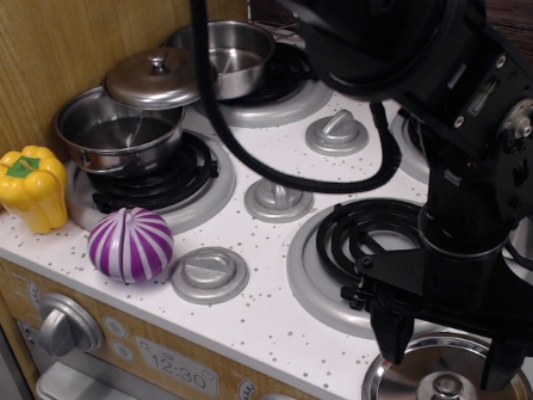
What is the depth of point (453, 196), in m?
0.292
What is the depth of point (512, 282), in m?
0.348
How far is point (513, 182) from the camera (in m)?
0.273
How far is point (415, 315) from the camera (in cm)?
37.1
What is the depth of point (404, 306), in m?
0.368
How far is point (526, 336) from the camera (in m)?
0.345
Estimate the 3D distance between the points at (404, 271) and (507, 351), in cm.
6.2
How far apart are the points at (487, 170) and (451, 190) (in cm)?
1.6
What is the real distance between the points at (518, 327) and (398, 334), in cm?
6.2
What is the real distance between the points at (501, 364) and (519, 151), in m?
0.131
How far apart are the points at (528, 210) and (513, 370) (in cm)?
9.5
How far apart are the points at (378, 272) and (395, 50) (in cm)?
17.6
